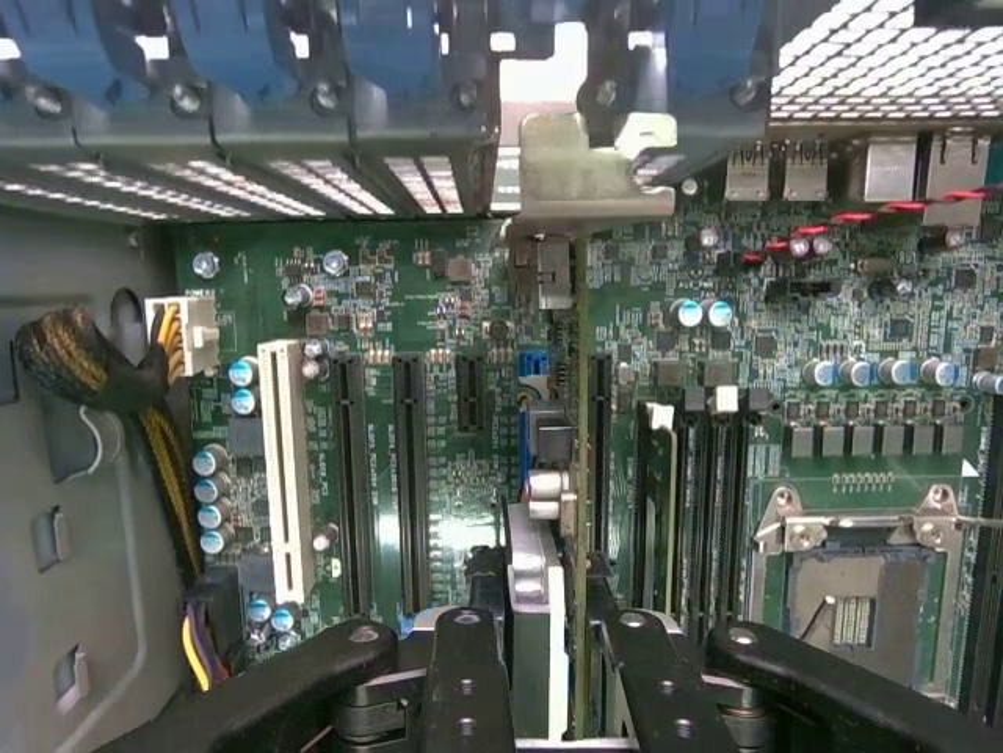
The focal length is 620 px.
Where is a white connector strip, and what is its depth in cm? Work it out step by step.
Position in the image: (284, 414)
Edges: (278, 340), (297, 602)
Size in the image = sqrt((297 - 278)^2 + (602 - 340)^2) = 263 px
Actual size ≈ 8.6 cm
Distance from the camera = focal length * actual size / size in the image = 620 * 8.6 / 263 = 20.3 cm
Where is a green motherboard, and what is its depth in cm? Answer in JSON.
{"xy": [430, 322], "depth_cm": 20.4}
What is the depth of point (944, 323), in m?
0.208
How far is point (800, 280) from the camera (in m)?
0.192
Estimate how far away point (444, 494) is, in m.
0.212
